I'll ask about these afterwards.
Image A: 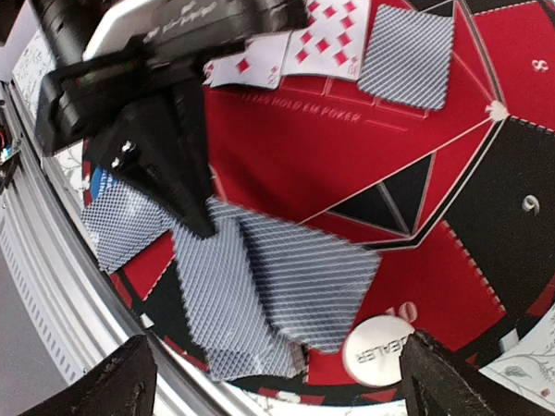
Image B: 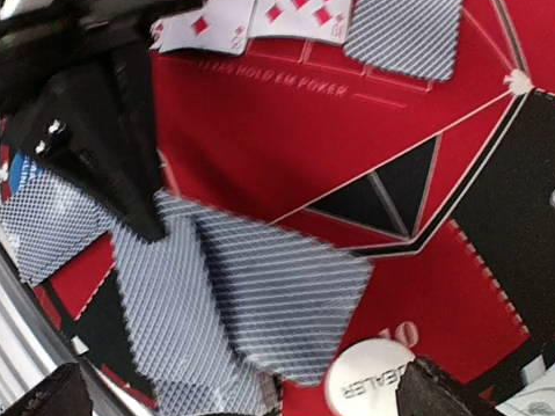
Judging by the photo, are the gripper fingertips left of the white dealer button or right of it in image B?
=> left
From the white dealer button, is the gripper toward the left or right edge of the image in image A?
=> left
